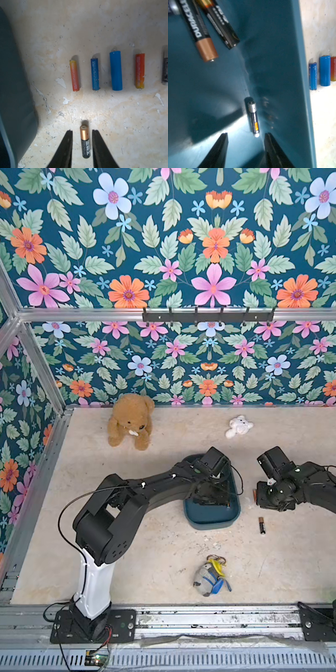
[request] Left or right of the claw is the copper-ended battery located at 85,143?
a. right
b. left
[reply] a.
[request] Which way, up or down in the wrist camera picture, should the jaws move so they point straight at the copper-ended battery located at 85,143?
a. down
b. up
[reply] a.
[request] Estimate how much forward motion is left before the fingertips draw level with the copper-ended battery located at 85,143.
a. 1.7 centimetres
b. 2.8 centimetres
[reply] b.
